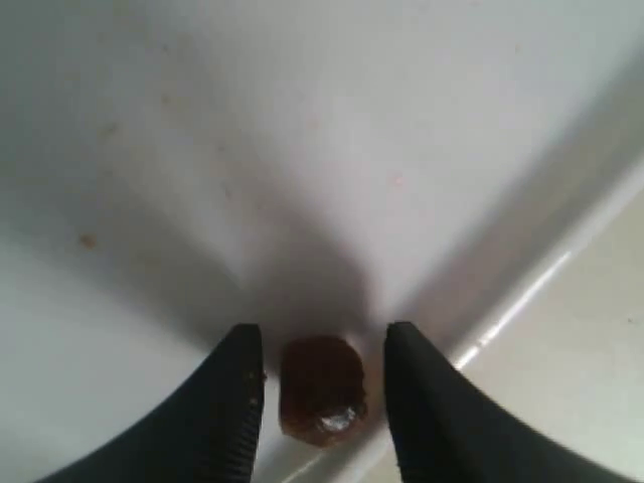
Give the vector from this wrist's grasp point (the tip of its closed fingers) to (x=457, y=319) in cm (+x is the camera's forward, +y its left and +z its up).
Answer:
(0.5, -3.3, 0.9)

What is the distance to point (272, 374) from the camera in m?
0.130

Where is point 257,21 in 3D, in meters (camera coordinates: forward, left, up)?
(0.104, 0.013, 0.042)

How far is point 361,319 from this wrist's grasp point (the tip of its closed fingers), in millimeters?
14

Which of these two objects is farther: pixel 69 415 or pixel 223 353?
pixel 69 415

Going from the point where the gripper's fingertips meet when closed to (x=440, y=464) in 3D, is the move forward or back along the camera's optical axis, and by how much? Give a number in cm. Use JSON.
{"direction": "back", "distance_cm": 4.5}

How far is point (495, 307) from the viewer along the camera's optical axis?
12.4 centimetres

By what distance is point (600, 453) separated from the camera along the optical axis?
14.6 centimetres

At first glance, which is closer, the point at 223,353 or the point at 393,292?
the point at 223,353

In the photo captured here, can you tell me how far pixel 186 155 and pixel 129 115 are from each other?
0.014 m

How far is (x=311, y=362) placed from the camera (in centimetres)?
11.6

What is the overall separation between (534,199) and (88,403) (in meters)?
0.123

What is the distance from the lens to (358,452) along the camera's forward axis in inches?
5.42

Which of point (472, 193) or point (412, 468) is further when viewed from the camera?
point (472, 193)

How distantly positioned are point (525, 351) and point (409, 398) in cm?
5.3

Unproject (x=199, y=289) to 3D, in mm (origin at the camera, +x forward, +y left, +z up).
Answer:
(122, 29, -17)

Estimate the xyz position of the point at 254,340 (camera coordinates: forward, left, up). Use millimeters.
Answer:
(107, 14, -26)

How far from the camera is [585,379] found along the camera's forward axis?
13.8 cm

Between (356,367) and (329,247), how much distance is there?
2.9cm

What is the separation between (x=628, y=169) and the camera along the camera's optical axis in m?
0.115

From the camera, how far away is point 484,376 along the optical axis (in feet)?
0.444

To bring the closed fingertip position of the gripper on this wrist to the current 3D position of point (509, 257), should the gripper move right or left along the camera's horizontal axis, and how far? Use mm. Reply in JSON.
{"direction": "right", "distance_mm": 45}

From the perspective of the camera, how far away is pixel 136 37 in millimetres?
104

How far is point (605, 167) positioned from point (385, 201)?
0.051 meters

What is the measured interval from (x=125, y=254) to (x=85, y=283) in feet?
0.041
